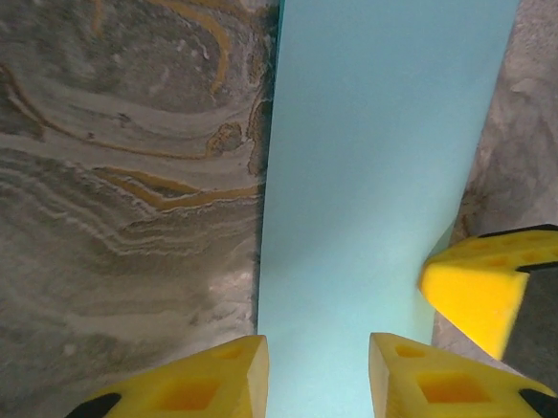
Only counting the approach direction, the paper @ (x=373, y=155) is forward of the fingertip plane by 49 millimeters.
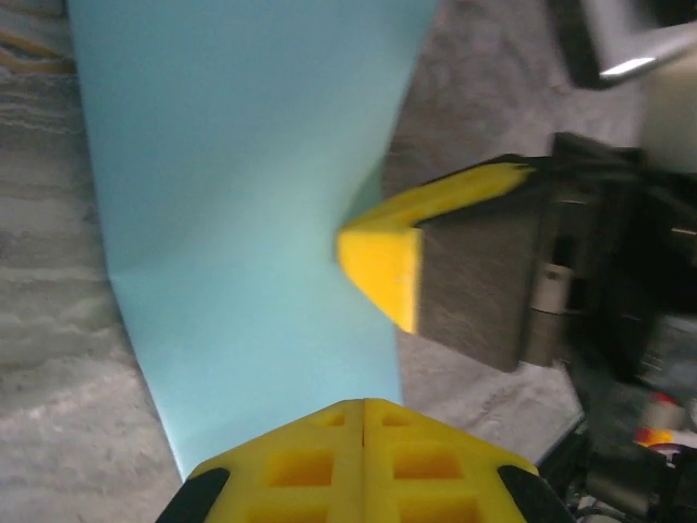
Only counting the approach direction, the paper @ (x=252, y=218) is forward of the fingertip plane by 53 millimeters.
